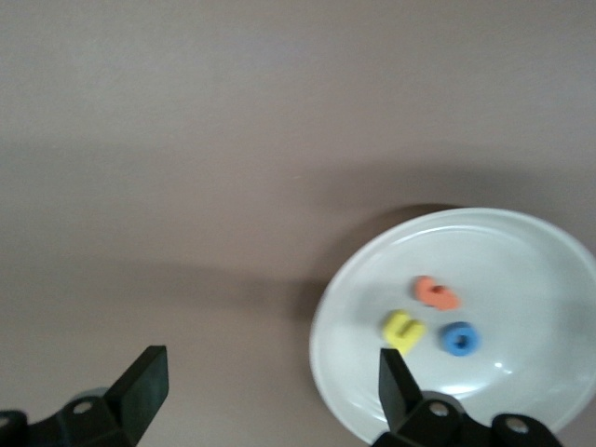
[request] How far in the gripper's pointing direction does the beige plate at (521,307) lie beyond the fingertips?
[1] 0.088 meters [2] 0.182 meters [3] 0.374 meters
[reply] 1
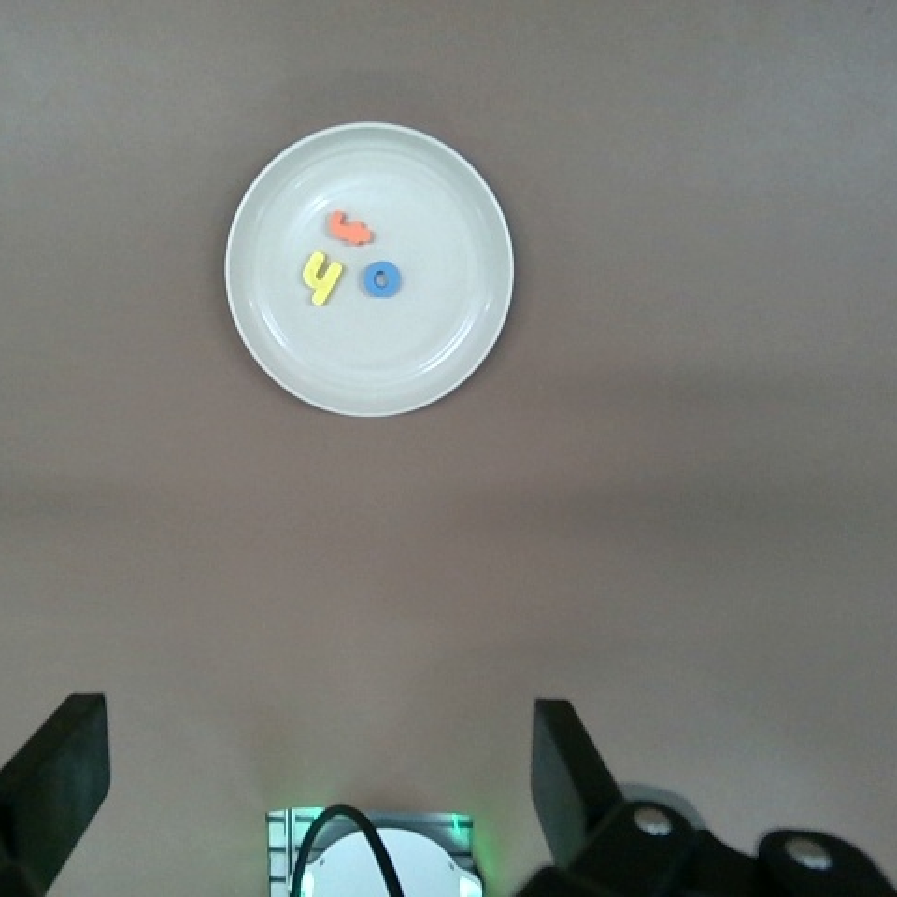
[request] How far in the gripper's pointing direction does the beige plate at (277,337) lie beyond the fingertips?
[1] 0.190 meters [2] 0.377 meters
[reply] 2
